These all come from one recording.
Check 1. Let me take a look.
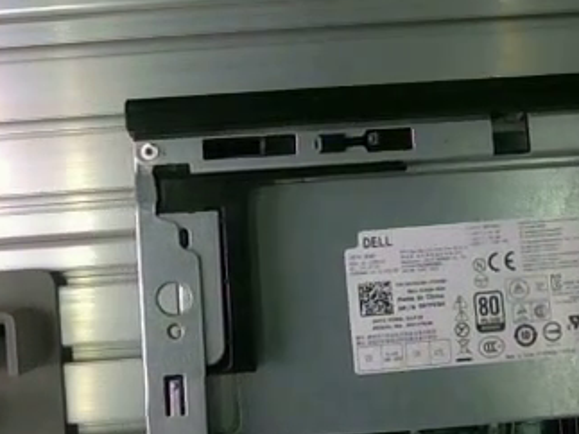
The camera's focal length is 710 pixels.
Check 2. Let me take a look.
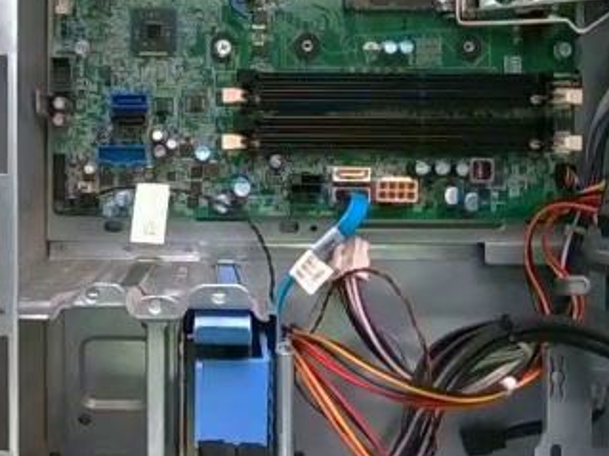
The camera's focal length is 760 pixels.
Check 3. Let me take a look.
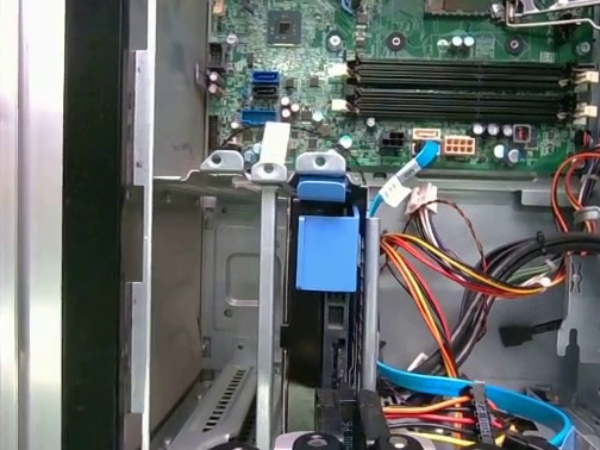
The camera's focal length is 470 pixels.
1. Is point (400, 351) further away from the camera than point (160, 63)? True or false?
True
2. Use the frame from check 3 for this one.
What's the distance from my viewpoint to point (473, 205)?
31.5 centimeters
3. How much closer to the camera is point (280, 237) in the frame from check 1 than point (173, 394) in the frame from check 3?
3.5 centimeters
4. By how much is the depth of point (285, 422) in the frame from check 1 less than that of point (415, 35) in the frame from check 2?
14.8 centimeters
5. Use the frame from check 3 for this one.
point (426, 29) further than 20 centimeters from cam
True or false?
True
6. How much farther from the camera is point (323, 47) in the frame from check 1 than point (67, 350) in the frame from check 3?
22.3 centimeters
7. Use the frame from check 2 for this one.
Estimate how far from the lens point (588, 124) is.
37.6 centimeters
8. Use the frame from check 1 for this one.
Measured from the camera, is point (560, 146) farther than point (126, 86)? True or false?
False
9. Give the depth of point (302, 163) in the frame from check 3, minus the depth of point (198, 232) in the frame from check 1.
-3.2 centimeters
